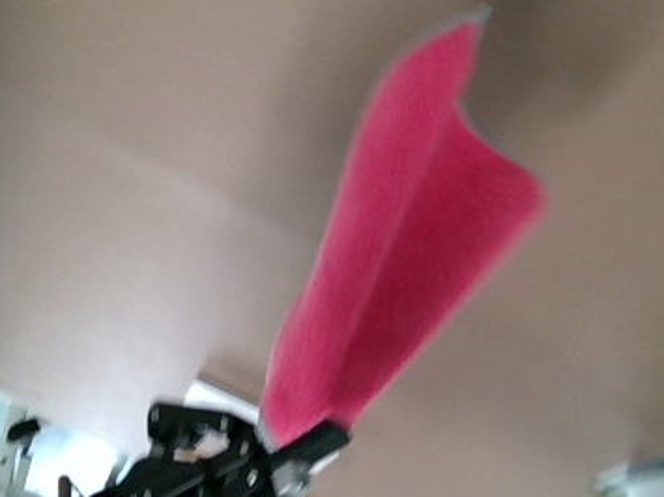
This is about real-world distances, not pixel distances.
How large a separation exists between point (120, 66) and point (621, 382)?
60.0 centimetres

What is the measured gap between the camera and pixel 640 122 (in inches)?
21.47

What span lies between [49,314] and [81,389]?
0.205 metres

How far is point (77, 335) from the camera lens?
1.037 m

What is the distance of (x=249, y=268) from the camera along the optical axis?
0.808m

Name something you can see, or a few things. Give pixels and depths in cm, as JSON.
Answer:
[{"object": "towel", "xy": [401, 253], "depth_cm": 46.5}]

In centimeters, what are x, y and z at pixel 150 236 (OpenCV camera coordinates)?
(-20.5, -1.3, 81.9)

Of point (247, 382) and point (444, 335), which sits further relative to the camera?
point (247, 382)

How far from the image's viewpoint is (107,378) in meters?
1.114

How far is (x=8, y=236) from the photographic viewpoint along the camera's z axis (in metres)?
0.897

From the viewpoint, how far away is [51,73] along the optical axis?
2.221ft

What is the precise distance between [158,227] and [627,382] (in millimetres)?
538

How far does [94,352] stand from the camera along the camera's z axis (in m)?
1.062

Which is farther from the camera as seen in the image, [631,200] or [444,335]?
[444,335]

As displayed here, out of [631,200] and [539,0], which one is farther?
[631,200]

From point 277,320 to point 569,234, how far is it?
36.9cm

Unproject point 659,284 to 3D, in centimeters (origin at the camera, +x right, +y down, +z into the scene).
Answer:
(29.8, 3.4, 65.7)

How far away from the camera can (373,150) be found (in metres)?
0.471
